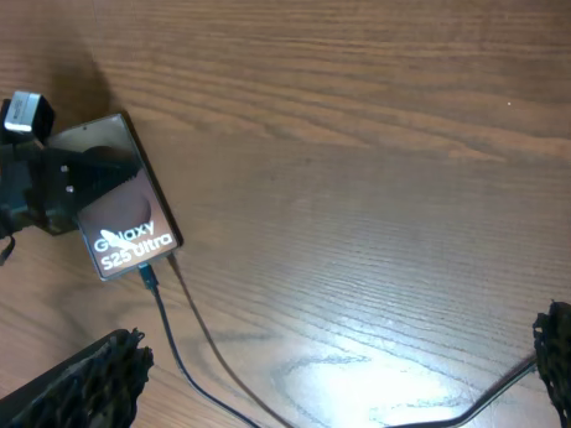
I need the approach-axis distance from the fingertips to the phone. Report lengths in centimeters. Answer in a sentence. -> The fingertips would come level with the phone after a forward move of 28.1 cm.
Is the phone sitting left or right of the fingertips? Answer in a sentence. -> To line up with the phone, the gripper must shift left.
